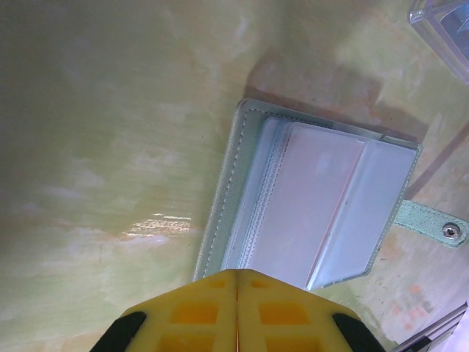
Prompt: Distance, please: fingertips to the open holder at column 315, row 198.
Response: It's 60 millimeters.

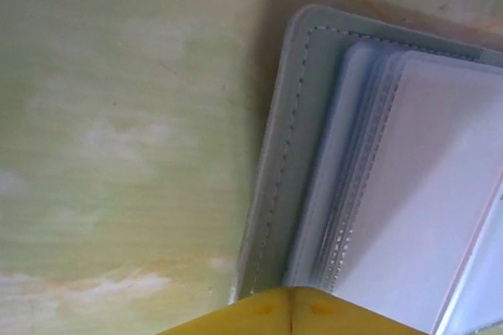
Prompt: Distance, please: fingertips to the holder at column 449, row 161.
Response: It's 48 millimeters.

